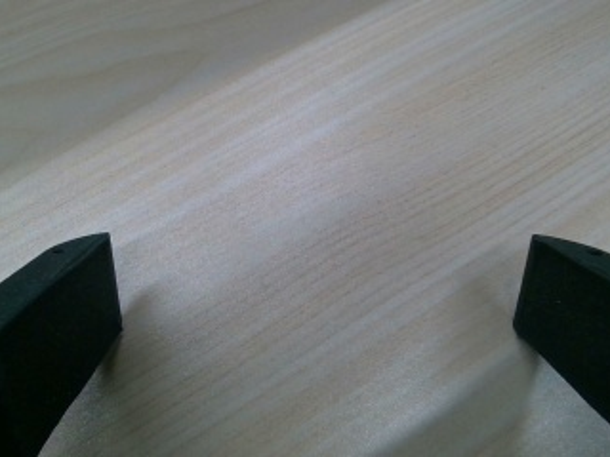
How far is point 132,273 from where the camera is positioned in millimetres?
132

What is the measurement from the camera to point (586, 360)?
8.3 centimetres

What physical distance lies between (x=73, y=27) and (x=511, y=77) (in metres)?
0.19

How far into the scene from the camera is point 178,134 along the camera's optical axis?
0.514ft

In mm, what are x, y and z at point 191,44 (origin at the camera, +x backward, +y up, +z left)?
(-177, 80, 50)

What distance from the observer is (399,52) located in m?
0.18

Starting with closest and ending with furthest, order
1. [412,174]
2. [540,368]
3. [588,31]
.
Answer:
[540,368], [412,174], [588,31]

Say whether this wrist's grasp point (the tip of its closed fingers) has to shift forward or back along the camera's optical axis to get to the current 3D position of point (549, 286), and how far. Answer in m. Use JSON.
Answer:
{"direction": "back", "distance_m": 0.023}

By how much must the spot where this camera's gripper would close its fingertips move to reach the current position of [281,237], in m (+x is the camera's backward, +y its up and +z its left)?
(-0.026, 0.005, 0.010)

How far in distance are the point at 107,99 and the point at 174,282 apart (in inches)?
3.40

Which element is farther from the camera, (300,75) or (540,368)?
(300,75)

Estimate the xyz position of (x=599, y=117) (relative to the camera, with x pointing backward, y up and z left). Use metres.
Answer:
(-0.167, 0.043, -0.114)

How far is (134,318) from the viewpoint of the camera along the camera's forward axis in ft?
0.41

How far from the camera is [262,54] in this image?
0.574 feet

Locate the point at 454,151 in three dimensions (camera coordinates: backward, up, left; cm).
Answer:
(-15.7, 2.9, -5.5)

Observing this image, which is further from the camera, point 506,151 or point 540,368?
point 506,151

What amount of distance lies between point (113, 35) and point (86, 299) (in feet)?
0.49

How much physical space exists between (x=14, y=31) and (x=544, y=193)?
0.767 ft

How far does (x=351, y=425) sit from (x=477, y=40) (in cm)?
16.4

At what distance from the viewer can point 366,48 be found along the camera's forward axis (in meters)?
0.18

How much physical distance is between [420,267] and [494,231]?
30 mm

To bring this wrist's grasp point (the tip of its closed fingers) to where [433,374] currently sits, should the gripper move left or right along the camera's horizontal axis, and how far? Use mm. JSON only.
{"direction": "right", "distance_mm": 35}

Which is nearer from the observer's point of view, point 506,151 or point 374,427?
point 374,427

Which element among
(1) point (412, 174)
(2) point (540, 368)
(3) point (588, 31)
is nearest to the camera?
(2) point (540, 368)

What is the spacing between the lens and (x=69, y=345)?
0.07 metres

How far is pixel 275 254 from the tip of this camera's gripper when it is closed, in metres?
0.03

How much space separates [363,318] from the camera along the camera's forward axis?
12.9 cm
